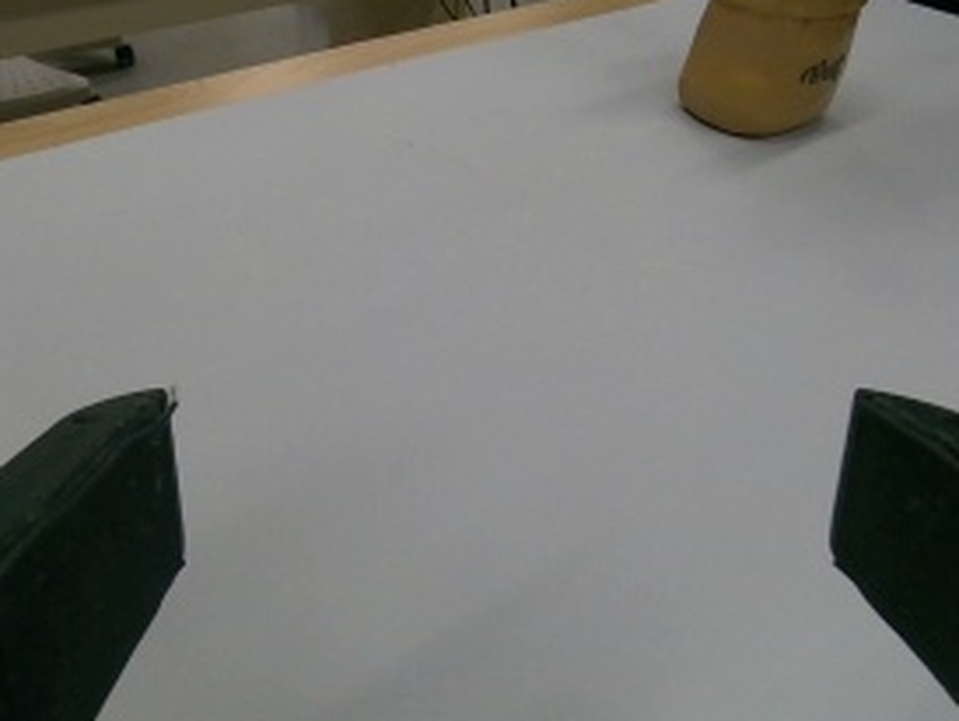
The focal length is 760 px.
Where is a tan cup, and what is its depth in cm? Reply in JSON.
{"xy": [768, 50], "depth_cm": 36.8}
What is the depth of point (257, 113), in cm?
41.3
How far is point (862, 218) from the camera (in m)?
0.338
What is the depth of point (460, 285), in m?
0.298
